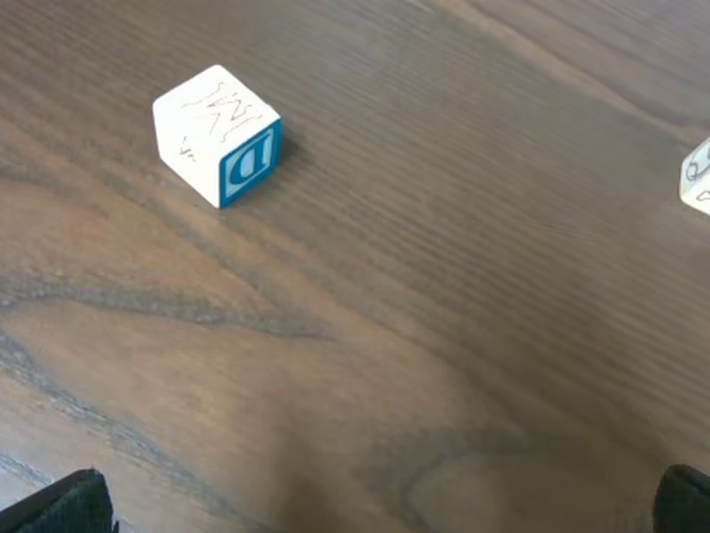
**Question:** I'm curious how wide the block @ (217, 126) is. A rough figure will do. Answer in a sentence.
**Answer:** Width-wise, the block @ (217, 126) comes in at 4 cm.

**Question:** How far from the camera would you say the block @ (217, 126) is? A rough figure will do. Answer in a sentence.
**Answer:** Measured from the camera, the block @ (217, 126) is 18 cm away.

